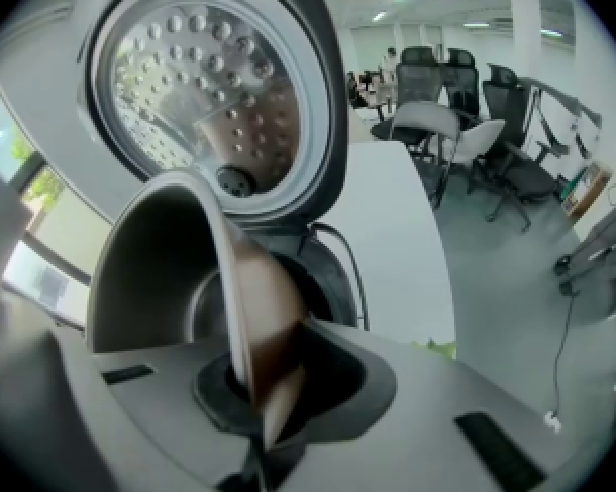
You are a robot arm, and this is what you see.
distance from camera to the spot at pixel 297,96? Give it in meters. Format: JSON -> {"result_m": 0.075}
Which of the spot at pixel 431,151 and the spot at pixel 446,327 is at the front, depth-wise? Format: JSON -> {"result": "spot at pixel 446,327"}
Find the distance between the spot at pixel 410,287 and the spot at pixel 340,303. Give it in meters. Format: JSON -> {"result_m": 0.234}
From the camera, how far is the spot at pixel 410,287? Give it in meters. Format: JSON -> {"result_m": 0.299}
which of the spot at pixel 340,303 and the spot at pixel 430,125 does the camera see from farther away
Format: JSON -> {"result": "spot at pixel 430,125"}
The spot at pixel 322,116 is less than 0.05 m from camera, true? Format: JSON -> {"result": false}
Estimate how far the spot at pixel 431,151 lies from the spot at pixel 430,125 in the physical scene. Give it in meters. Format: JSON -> {"result_m": 0.250}
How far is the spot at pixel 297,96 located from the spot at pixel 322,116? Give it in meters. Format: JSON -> {"result_m": 0.020}
